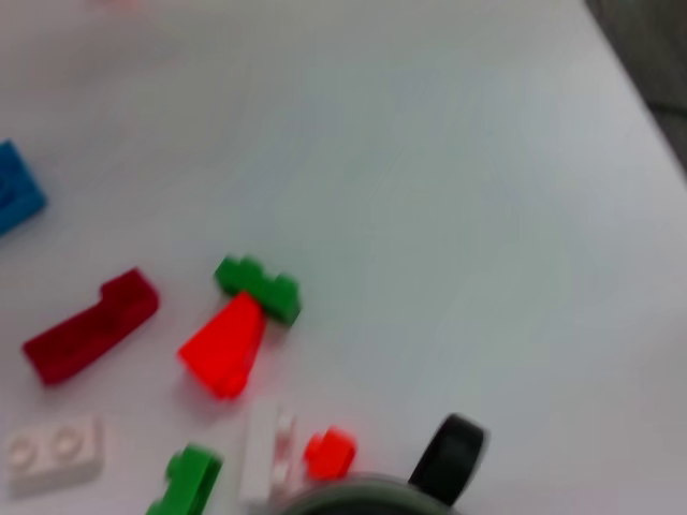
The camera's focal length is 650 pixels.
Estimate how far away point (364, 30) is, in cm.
30.4
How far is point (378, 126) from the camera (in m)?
0.279
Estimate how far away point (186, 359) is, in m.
0.224
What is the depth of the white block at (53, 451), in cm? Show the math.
Physical span ≈ 2.1 cm
Endpoints: (48, 424), (61, 486)
Span in pixels = √((61 − 48)² + (486 − 424)²) = 63 px
Depth = focal length × physical span ÷ span in pixels = 650 × 2.1 ÷ 63 = 21.7 cm
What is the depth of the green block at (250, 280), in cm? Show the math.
Physical span ≈ 3.4 cm
Endpoints: (220, 264), (299, 307)
Span in pixels = √((299 − 220)² + (307 − 264)²) = 90 px
Depth = focal length × physical span ÷ span in pixels = 650 × 3.4 ÷ 90 = 24.6 cm
